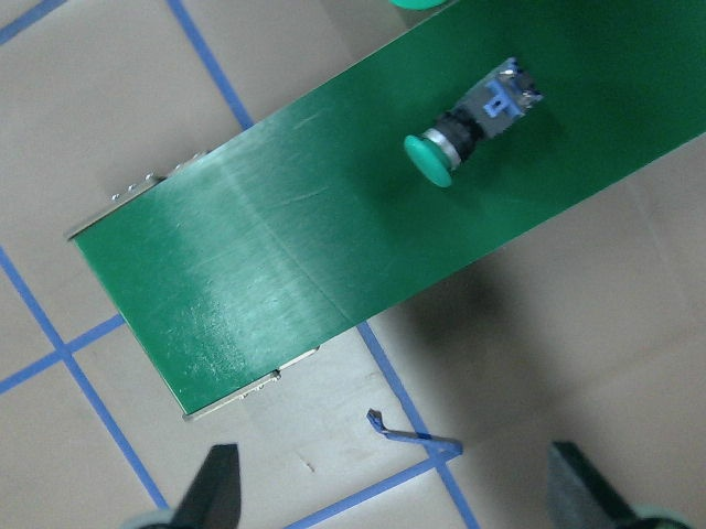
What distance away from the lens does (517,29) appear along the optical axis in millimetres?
316

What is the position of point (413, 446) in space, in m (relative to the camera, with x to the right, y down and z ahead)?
(0.049, 0.155, 0.439)

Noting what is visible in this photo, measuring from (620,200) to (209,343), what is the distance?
1.081 ft

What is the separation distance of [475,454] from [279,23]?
385 mm

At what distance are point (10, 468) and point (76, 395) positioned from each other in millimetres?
101

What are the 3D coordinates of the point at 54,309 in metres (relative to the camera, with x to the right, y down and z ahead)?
(-0.257, 0.036, 0.435)

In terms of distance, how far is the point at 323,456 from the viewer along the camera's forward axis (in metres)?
0.445

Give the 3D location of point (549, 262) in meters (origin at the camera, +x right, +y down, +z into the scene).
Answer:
(0.155, -0.003, 0.409)

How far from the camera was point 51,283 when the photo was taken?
0.432 m

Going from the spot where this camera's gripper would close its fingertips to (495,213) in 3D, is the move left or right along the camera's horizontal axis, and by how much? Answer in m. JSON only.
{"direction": "right", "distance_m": 0.079}

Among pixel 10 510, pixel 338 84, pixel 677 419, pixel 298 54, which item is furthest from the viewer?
pixel 10 510

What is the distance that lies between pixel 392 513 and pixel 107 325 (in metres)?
0.295

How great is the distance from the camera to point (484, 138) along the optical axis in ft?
0.995

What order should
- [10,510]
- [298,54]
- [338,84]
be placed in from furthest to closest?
[10,510] > [298,54] > [338,84]

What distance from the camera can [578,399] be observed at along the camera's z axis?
0.427m

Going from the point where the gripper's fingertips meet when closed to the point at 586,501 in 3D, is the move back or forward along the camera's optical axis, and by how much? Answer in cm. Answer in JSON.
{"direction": "back", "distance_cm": 4.0}

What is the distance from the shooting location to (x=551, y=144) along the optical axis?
326 mm

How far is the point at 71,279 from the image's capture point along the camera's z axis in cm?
43.0

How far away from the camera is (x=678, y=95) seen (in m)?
0.317

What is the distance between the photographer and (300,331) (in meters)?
0.356

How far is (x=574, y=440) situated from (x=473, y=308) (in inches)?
5.68

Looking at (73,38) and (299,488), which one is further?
(299,488)

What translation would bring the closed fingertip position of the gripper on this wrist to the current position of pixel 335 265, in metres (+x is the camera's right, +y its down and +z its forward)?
(-0.026, -0.059, 0.187)

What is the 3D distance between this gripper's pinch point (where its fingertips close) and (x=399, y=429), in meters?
0.290

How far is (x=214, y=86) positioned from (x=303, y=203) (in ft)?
0.451

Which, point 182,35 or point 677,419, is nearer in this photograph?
point 182,35
